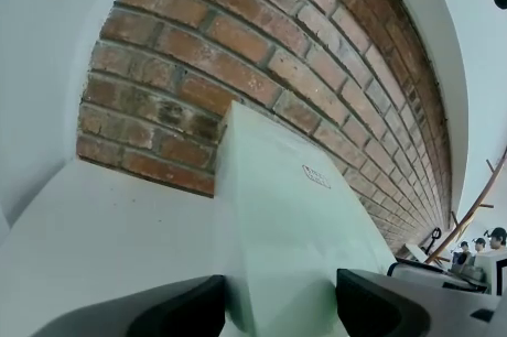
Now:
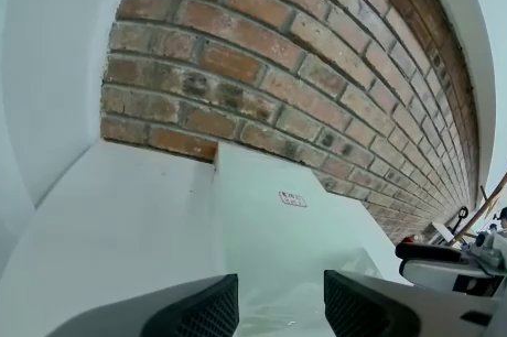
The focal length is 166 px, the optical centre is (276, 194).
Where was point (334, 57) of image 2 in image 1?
[309, 94]
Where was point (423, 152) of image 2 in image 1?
[395, 181]
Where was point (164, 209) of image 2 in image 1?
[132, 239]
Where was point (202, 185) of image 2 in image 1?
[174, 210]
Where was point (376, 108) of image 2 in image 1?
[348, 142]
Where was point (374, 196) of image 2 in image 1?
hidden
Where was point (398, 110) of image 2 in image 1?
[370, 144]
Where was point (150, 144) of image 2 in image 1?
[123, 167]
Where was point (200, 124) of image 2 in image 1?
[173, 152]
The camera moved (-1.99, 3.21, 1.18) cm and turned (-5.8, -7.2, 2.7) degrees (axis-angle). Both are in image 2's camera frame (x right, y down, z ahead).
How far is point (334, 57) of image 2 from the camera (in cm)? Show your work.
Match in image 1: (309, 94)
Lens distortion: too large to triangulate
Estimated depth ≈ 27.4 cm
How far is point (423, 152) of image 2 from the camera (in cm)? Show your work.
Match in image 1: (395, 181)
Lens distortion: too large to triangulate
Estimated depth ≈ 55.3 cm
